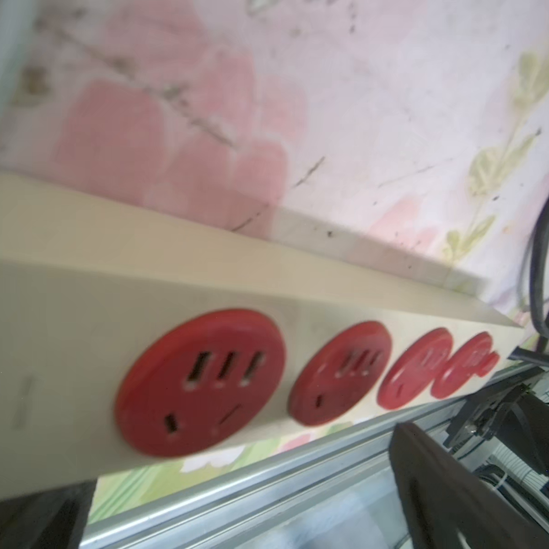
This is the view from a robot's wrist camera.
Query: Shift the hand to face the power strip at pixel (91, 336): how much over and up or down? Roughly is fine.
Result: 2 centimeters to the left, then 6 centimeters up.
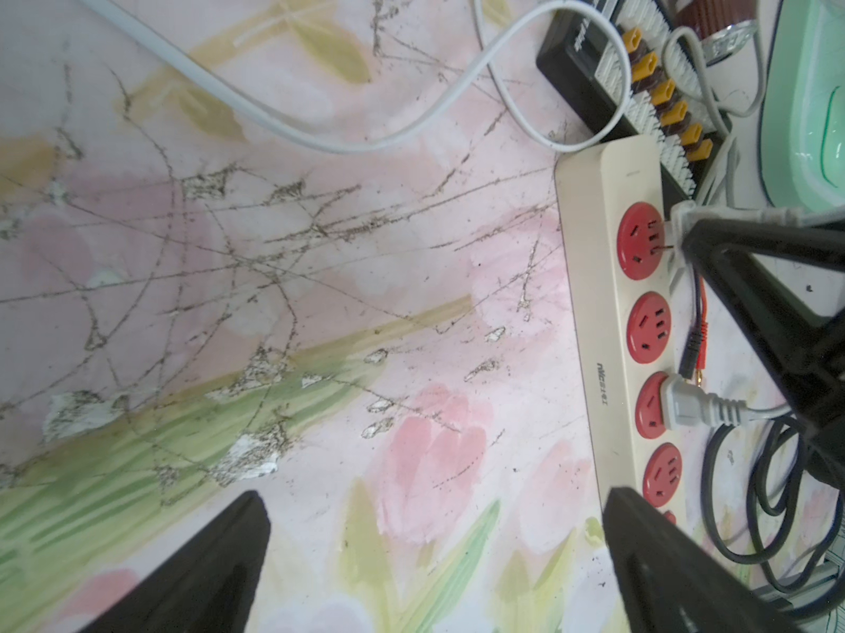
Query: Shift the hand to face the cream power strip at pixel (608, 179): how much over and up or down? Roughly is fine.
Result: 8 centimeters to the right, then 6 centimeters up.
